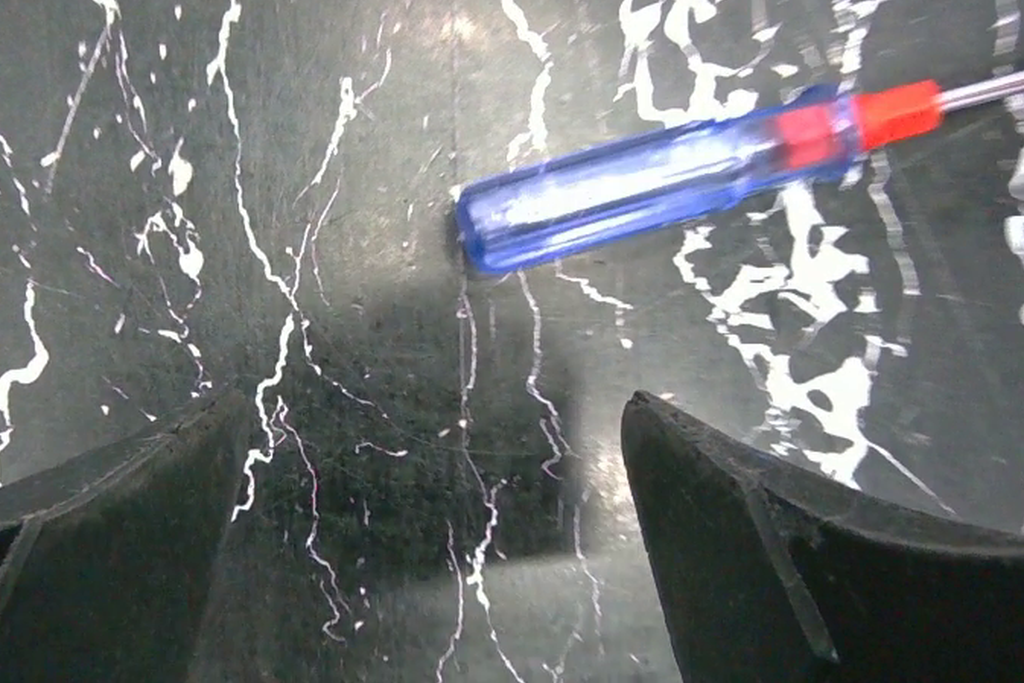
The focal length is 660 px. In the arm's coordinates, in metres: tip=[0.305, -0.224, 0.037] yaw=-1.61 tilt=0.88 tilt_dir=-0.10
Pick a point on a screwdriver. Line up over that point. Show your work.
Screwdriver: at (641, 183)
Where the gripper would land: (427, 394)
Gap right in the picture ≈ 0.050 m
Gap up in the picture ≈ 0.052 m
Picture right, in the arm's axes = (cos(yaw), sin(yaw)) = (cos(-1.61), sin(-1.61)) = (-0.039, -0.999)
Picture up, in the arm's axes = (-sin(yaw), cos(yaw)) = (0.999, -0.039)
Move = gap right * picture right + gap up * picture up = 0.050 * (-0.039, -0.999) + 0.052 * (0.999, -0.039) = (0.050, -0.052) m
Goal = tip + move = (0.305, -0.224) + (0.050, -0.052) = (0.355, -0.276) m
Distance to move = sqrt(0.050^2 + (-0.052)^2) = 0.072 m
Lined up to begin with (within 0.02 m)? 0.072 >= 0.02, so no
